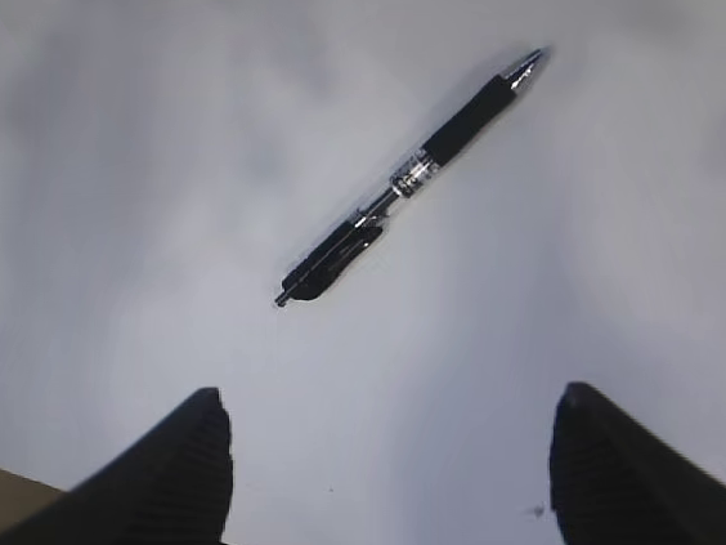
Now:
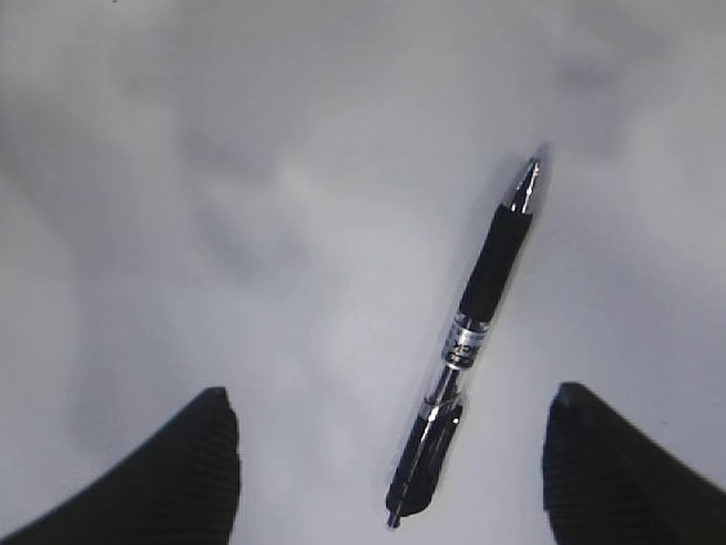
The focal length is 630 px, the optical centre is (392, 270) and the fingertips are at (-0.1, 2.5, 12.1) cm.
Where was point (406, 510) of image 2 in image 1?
[298, 294]
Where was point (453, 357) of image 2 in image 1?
[400, 182]
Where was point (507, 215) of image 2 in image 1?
[497, 87]
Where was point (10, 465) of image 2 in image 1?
out of view
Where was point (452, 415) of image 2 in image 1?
[372, 232]
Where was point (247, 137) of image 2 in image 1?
out of view
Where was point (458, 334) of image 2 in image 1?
[413, 165]
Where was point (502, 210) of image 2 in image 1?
[496, 80]
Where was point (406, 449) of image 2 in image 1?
[320, 245]
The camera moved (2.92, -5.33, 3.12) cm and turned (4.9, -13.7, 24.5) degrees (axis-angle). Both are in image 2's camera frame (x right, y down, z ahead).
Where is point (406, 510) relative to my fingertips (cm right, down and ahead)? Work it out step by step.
Same point in image 1: (298, 294)
Lens distortion: small
With the camera's turn undone = (298, 294) rotated by (-4.9, 13.7, -24.5) degrees = (475, 352)
Disparity in y = 352 − 510 = -158 px
Pixels from centre = 352 − 270 = 82 px
Depth = (focal length × move down − pixels from centre × move ahead) / disparity = (630 × (-5.33) − 82 × 3.12) / (-158) = (-3357.9 − 255.84) / (-158) = -3613.74 / (-158) = 22.9 cm
Right of the camera = (x − centre x) × depth / focal length = (406 − 392) × 22.9 / 630 = 0.5 cm
Down from the camera = (y − centre y) × depth / focal length = (510 − 270) × 22.9 / 630 = 8.7 cm
From the fingertips = (right, down, depth) − fingertips = (0.5, 8.7, 22.9) − (-0.1, 2.5, 12.1) = (0.6, 6.2, 10.8) cm
Between the fingers? no
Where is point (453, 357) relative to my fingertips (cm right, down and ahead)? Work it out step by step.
Same point in image 1: (400, 182)
Lens distortion: small
With the camera's turn undone = (400, 182) rotated by (-4.9, 13.7, -24.5) degrees = (522, 206)
Disparity in y = 206 − 357 = -151 px
Pixels from centre = 206 − 270 = -64 px
Depth = (focal length × move down − pixels from centre × move ahead) / disparity = (630 × (-5.33) − (-64) × 3.12) / (-151) = (-3357.9 − (-199.68)) / (-151) = -3158.22 / (-151) = 20.9 cm
Right of the camera = (x − centre x) × depth / focal length = (453 − 392) × 20.9 / 630 = 2.0 cm
Down from the camera = (y − centre y) × depth / focal length = (357 − 270) × 20.9 / 630 = 2.9 cm
From the fingertips = (right, down, depth) − fingertips = (2.0, 2.9, 20.9) − (-0.1, 2.5, 12.1) = (2.1, 0.4, 8.8) cm
Between the fingers? no
